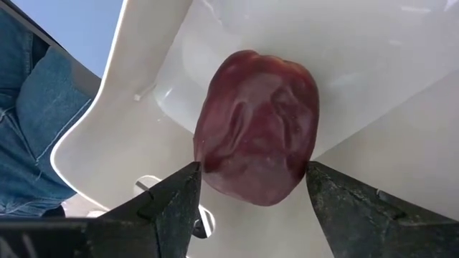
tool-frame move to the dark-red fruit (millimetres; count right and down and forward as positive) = 2, -19, 8
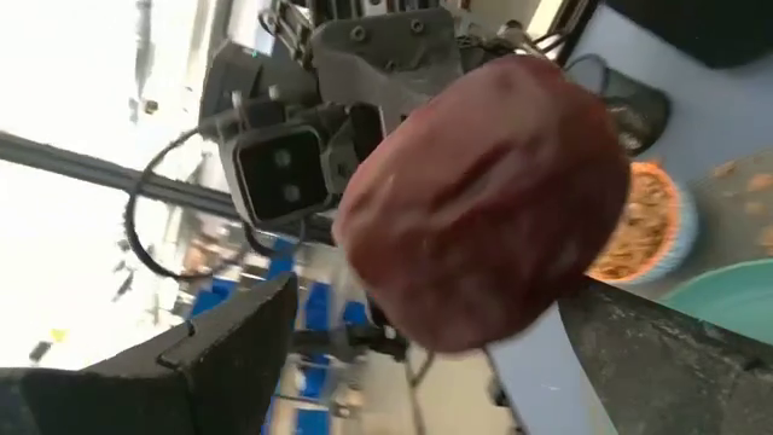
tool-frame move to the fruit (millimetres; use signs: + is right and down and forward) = 11, -28, -13
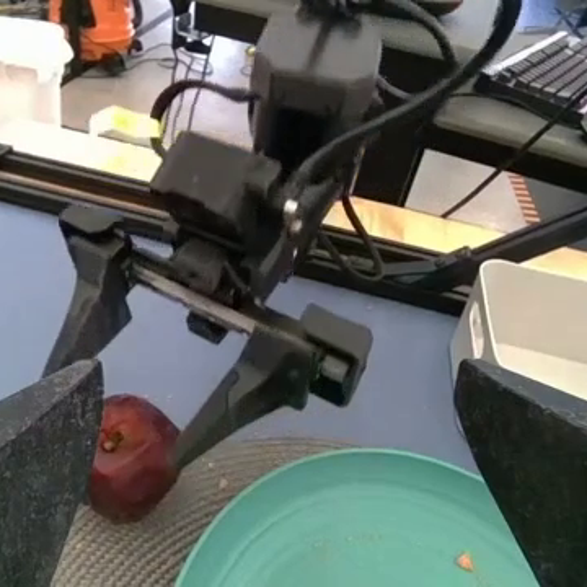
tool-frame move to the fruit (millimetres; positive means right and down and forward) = -61, 112, 131
